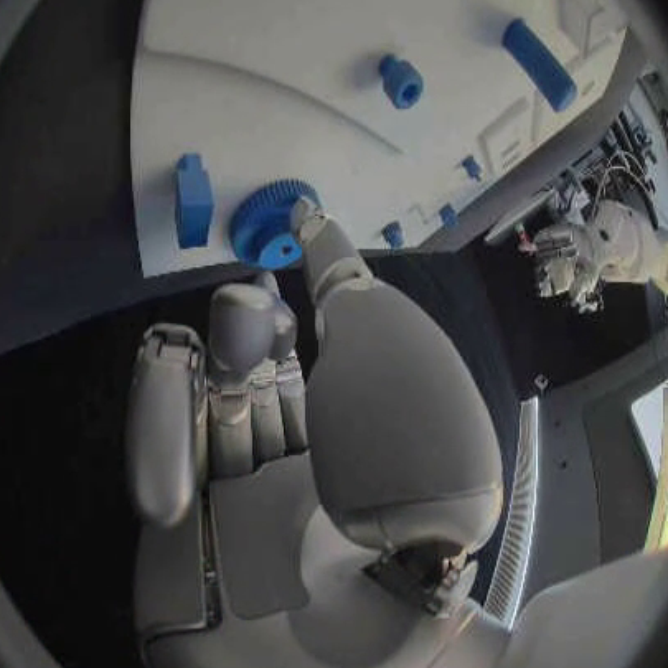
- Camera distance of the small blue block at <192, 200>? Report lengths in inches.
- It's about 2.6in away.
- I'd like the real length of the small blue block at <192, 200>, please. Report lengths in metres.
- 0.032m or so.
